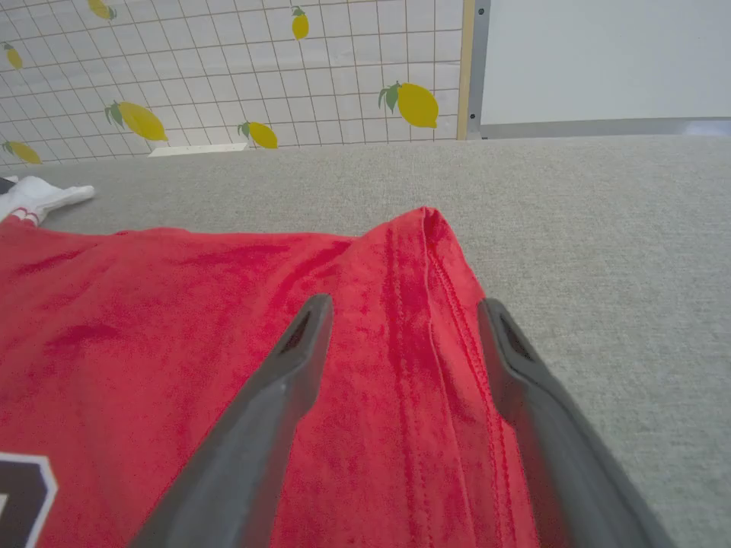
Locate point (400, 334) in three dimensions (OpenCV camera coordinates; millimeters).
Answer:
(14, 24, 148)

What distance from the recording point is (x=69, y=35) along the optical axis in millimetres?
724

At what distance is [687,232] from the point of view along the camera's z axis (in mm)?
182

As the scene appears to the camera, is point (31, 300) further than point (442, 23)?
No

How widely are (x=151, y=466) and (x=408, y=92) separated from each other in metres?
0.754

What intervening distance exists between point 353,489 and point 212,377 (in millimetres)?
68

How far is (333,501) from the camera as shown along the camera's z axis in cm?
11.0

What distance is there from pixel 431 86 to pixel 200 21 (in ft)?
1.436

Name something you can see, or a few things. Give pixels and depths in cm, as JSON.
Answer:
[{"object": "hem", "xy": [435, 320], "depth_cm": 14.8}]

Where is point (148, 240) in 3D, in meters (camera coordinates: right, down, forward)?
(-0.111, -0.017, 0.200)

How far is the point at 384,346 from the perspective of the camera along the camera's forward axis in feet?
0.480

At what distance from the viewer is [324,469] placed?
11.7 cm

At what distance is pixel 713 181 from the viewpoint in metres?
0.217

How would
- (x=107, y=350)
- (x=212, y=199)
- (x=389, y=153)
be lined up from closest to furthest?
(x=107, y=350) → (x=212, y=199) → (x=389, y=153)

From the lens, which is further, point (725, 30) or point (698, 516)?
point (725, 30)

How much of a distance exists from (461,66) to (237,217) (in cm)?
63.3

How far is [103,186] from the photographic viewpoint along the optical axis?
29.6cm

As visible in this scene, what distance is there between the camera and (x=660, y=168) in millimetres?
235
